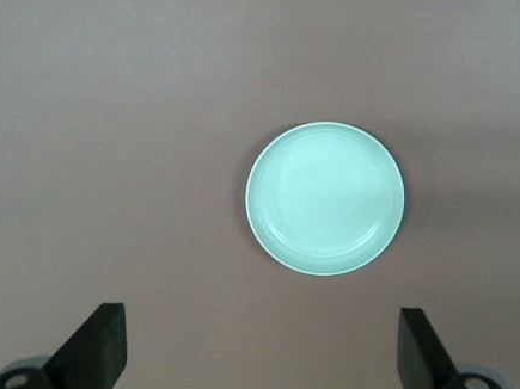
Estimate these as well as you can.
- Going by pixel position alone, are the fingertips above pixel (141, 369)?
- yes
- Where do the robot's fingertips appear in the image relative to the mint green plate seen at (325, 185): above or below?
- below
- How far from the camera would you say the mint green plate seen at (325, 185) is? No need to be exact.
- 0.60 metres
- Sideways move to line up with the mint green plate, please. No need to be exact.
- 0.05 metres right
